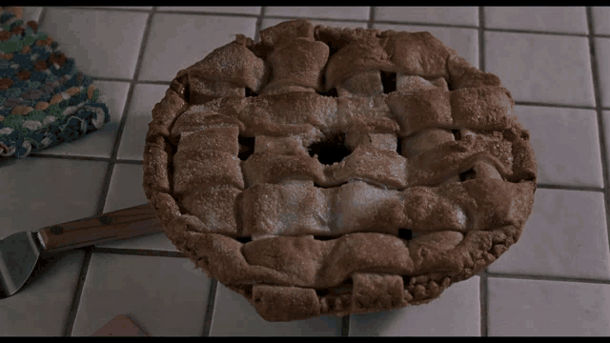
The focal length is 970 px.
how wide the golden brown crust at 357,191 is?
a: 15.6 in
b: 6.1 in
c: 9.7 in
c
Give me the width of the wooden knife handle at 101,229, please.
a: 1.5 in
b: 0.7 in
b
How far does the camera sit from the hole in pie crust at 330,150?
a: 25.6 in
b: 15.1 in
a
